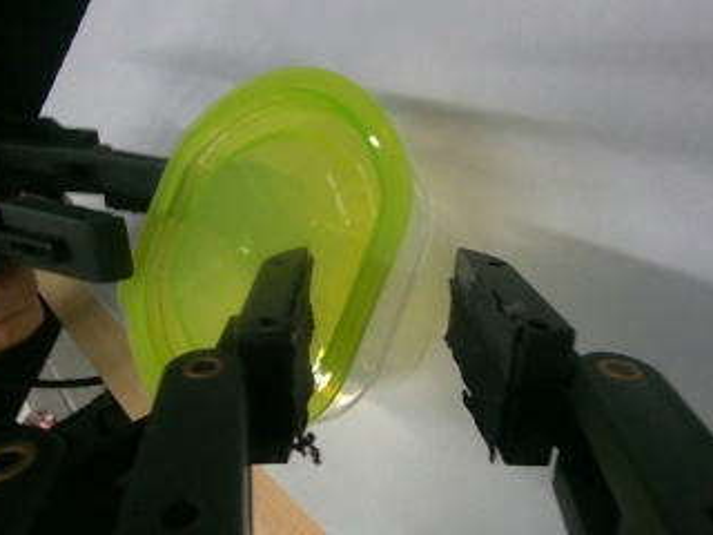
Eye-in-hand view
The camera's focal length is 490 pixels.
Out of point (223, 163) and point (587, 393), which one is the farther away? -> Point (223, 163).
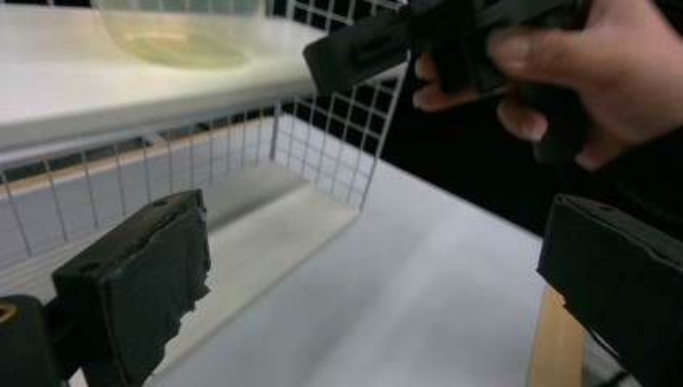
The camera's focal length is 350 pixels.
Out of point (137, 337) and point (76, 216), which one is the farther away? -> Point (76, 216).
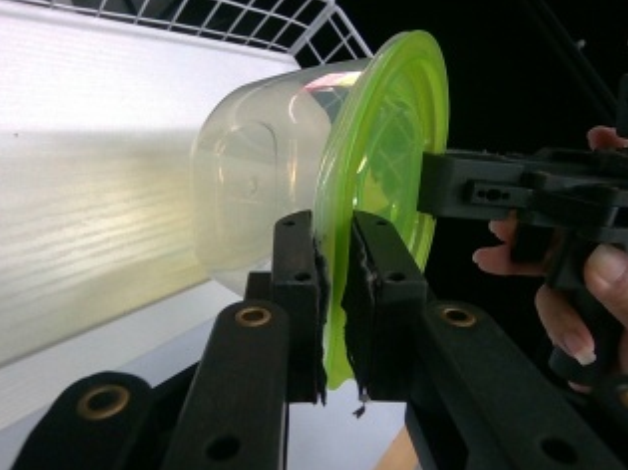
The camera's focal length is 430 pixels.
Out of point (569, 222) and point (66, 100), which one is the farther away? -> Point (66, 100).
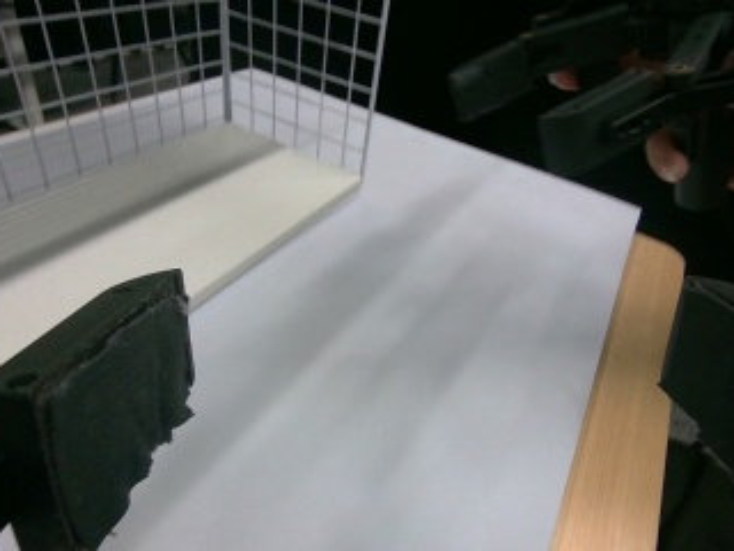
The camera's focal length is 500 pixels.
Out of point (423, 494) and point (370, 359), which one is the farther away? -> Point (370, 359).
